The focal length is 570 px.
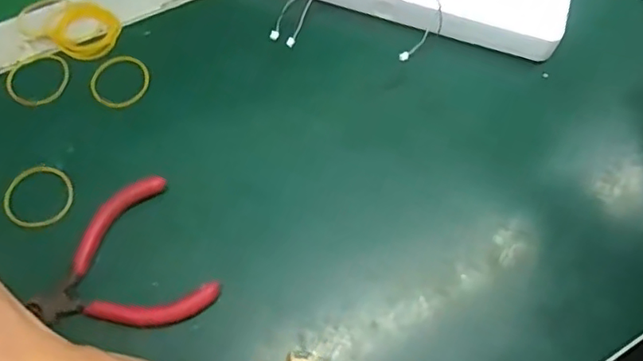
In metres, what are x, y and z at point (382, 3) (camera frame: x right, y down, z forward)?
(0.044, -0.128, 0.404)

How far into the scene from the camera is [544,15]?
1.294ft

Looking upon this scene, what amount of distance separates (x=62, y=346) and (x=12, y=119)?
183mm

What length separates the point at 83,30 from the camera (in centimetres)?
40.6

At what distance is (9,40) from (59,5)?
0.139 ft

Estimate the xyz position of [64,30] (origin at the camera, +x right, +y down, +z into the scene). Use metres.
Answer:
(-0.178, -0.105, 0.405)

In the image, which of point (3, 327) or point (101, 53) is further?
point (101, 53)

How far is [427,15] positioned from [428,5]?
0.055 ft

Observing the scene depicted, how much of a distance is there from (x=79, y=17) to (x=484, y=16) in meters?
0.287

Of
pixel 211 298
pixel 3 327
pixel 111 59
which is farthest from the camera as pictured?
pixel 111 59

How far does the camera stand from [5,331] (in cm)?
24.5

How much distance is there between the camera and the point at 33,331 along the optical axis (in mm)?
254

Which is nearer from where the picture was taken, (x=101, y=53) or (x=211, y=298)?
(x=211, y=298)

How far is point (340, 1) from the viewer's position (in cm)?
40.0

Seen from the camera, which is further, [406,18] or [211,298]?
[406,18]

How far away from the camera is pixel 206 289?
13.07 inches

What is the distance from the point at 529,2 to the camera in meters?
0.401

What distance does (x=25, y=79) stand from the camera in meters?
0.392

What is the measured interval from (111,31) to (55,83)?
0.053 m

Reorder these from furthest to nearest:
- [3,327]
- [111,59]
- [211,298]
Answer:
[111,59] → [211,298] → [3,327]

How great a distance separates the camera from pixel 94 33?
15.97 inches

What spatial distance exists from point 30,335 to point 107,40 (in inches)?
8.88

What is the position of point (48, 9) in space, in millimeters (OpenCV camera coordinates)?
(-196, -124, 418)
